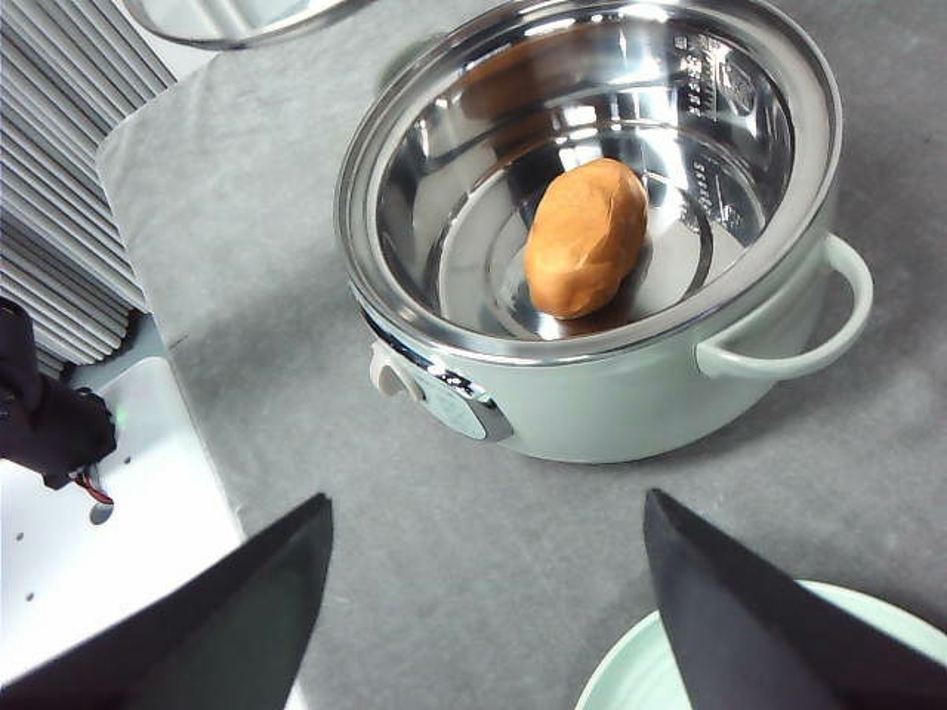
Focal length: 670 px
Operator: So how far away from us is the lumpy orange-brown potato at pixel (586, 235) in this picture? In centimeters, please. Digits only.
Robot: 33.2
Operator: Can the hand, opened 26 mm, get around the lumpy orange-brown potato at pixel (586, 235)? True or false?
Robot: False.
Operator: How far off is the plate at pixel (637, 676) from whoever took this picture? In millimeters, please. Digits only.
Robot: 314
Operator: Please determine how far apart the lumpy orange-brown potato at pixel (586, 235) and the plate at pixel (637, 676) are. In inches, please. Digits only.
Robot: 8.3
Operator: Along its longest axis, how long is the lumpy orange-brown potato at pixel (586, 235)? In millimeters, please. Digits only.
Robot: 89
